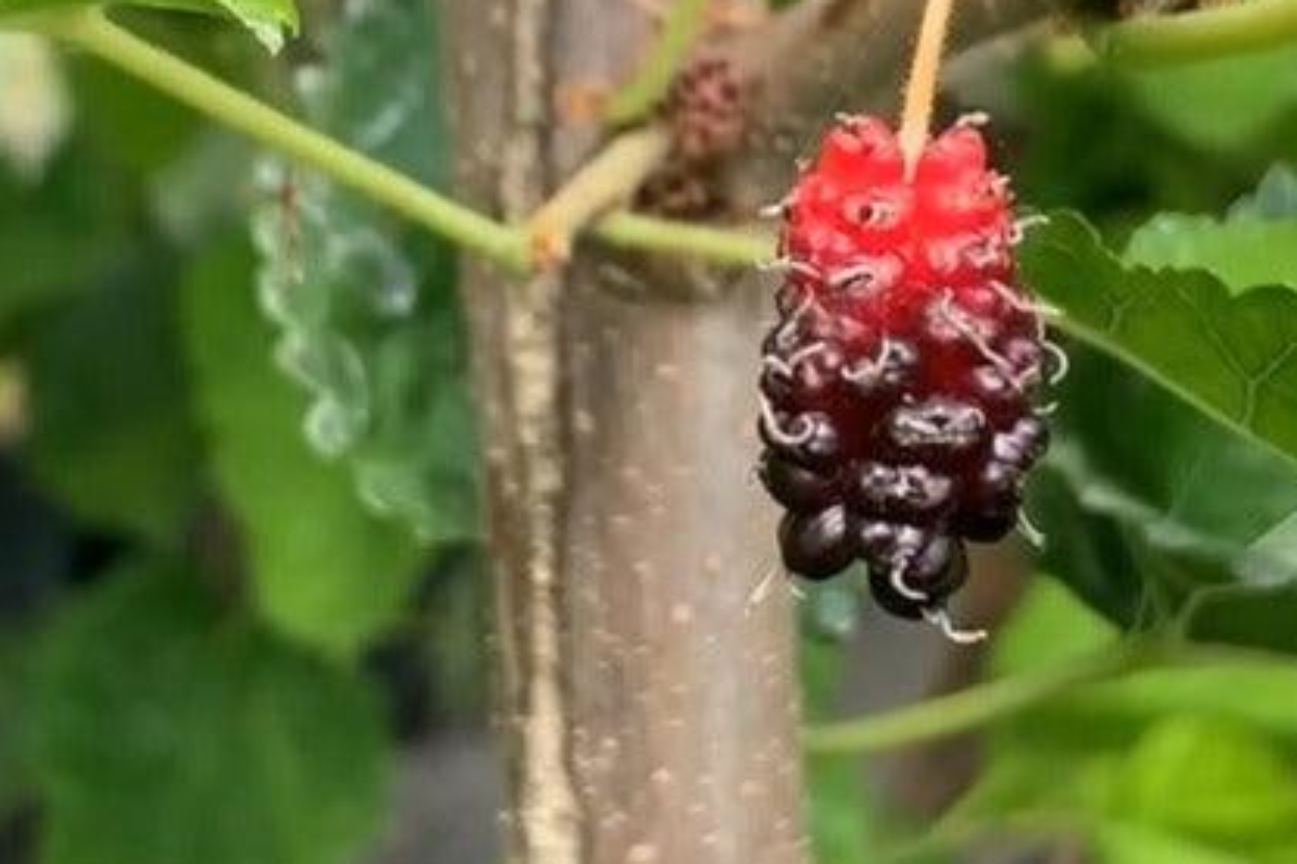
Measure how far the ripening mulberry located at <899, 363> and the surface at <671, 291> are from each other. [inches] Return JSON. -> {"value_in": 2.6}
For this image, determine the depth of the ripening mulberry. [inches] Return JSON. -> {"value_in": 8.2}
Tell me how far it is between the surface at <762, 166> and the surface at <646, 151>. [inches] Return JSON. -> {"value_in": 0.3}
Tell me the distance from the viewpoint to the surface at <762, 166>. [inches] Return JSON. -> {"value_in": 10.7}
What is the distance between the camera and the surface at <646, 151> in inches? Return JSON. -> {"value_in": 10.7}
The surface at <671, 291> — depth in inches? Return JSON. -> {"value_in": 10.7}
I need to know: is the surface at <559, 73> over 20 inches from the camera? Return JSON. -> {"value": false}
